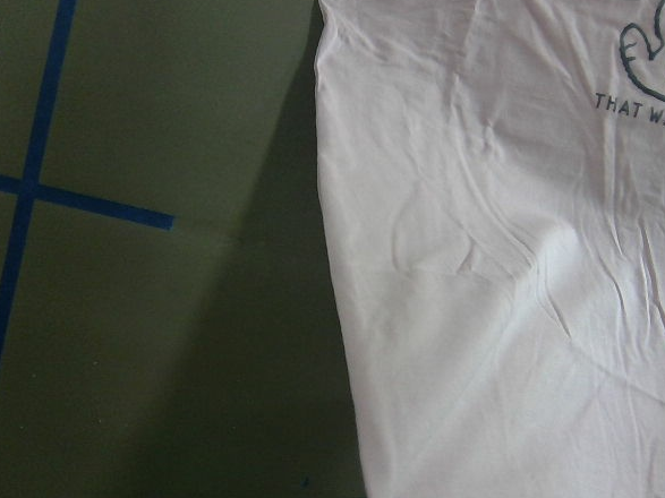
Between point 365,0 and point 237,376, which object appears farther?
point 237,376

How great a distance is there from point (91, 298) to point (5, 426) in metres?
0.107

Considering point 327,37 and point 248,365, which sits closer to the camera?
point 327,37

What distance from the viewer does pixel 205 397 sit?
0.377 metres

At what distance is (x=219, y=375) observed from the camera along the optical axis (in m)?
0.376

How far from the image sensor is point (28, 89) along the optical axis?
1.101 feet

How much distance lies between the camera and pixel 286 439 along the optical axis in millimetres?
387

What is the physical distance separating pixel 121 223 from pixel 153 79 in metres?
0.098

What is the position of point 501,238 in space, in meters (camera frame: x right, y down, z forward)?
(0.114, -0.007, 0.356)

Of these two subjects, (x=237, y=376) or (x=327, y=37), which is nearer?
(x=327, y=37)

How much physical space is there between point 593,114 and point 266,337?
28.1 centimetres

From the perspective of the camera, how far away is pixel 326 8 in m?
0.350

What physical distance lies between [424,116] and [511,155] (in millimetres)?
68

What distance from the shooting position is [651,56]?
0.372 metres

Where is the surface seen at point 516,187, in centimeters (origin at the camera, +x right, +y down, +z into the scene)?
(12.9, -4.3, 36.9)

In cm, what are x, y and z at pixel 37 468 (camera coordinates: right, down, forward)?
(-20.6, 15.3, 36.8)

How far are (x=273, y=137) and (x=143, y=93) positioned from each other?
90mm

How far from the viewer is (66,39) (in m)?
0.336

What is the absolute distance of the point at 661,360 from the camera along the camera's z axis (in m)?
0.377

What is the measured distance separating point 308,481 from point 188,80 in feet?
0.981

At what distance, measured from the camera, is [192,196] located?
36.0cm
